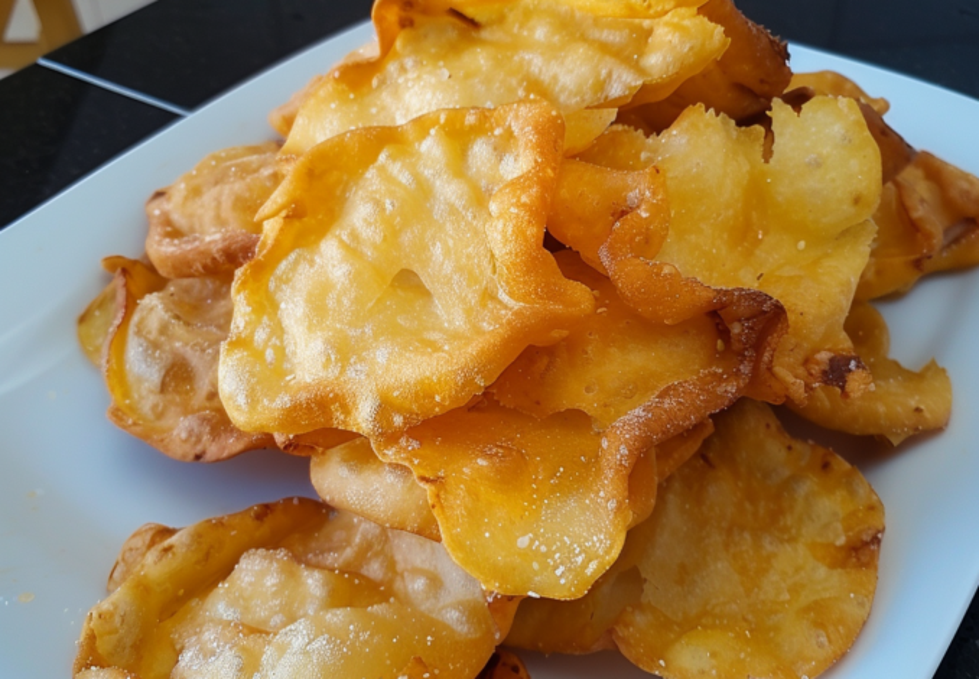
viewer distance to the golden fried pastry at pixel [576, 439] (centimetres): 27
